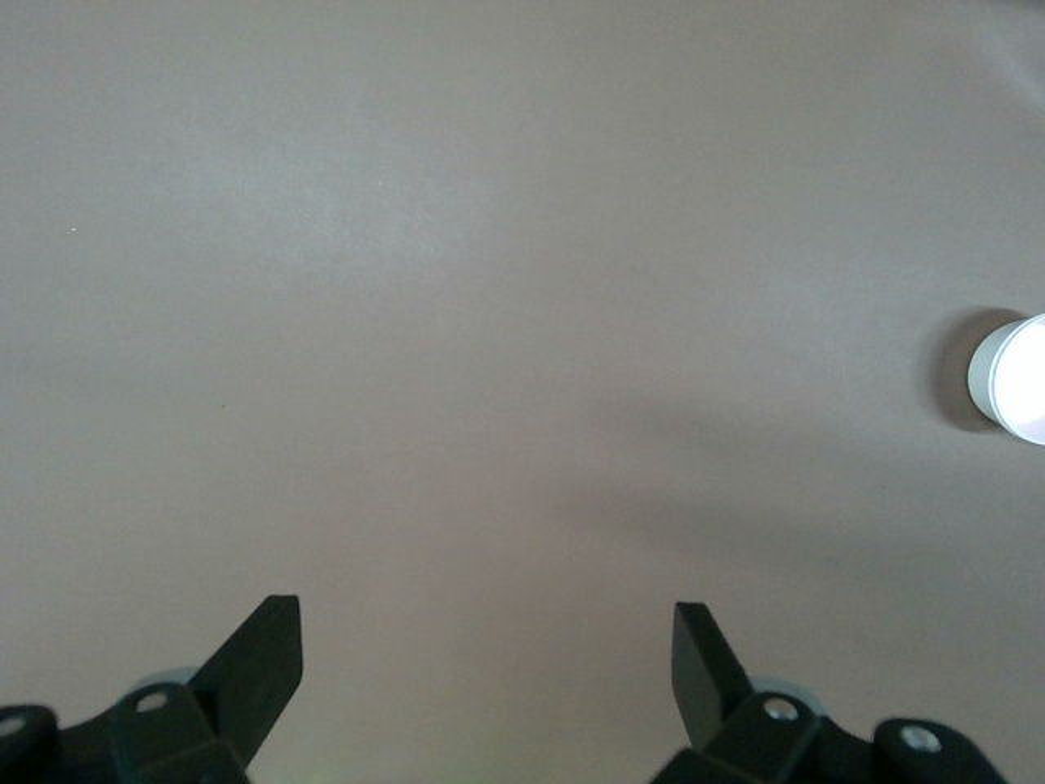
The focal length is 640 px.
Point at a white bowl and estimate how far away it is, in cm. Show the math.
Pixel: (1006, 368)
Edge pixels: (1006, 325), (1006, 428)
Size in pixels = 428 − 325 = 103 px
Physical size ≈ 9.5 cm
Distance from the camera = focal length × physical size / size in pixels = 640 × 9.5 / 103 = 59.0 cm
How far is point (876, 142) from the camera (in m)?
0.573
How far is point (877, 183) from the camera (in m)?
0.579
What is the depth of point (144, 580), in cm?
63.2
